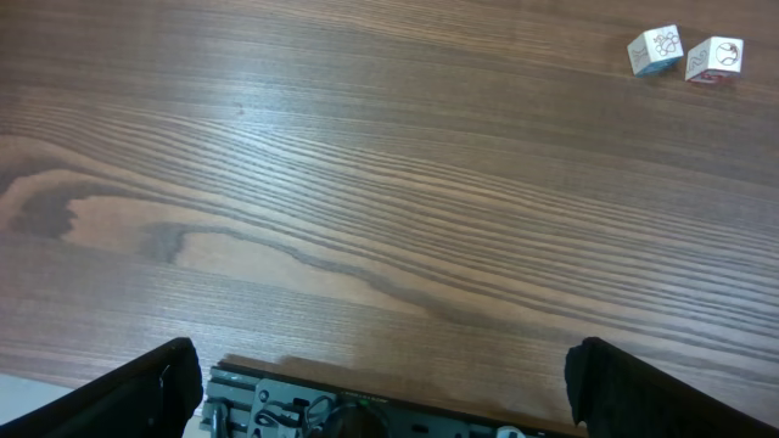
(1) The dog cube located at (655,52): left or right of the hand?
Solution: Right
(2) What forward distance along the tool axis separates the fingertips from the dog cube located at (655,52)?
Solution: 32.0 centimetres
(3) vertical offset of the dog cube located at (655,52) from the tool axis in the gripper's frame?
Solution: Up by 5.2 centimetres
